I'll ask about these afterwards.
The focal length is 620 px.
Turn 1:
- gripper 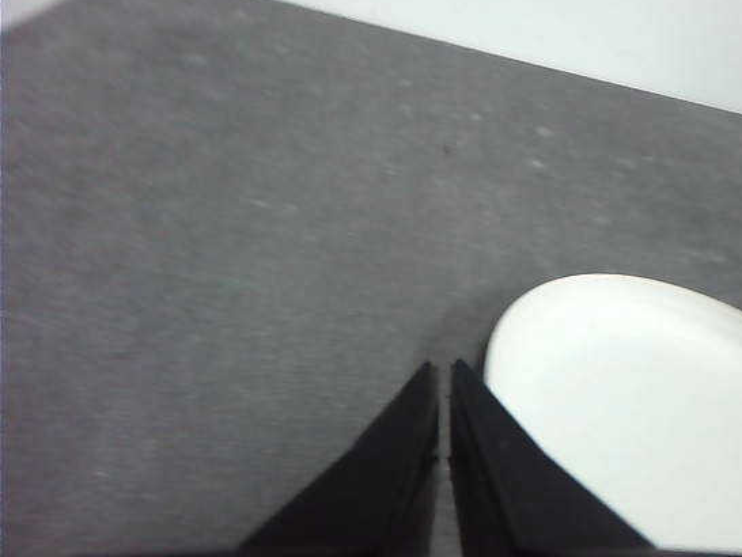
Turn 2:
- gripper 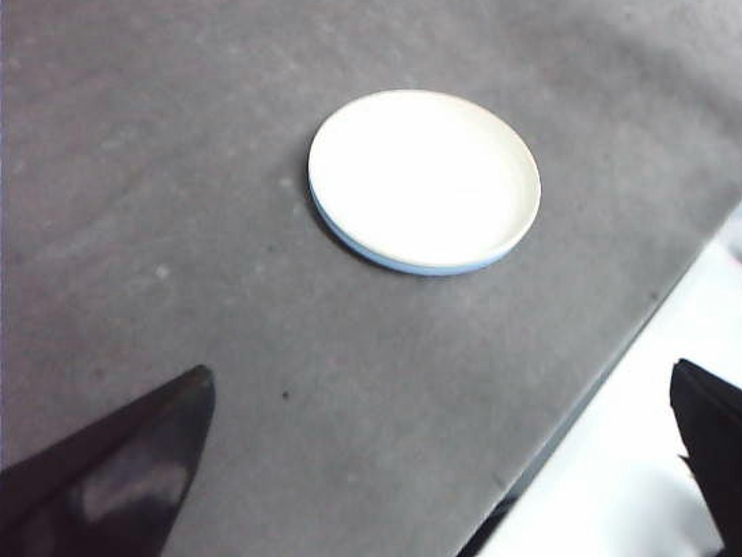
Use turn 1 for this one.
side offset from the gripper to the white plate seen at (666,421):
105 mm to the right
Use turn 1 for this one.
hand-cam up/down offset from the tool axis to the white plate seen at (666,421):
119 mm down
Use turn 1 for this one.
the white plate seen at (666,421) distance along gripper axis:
141 mm
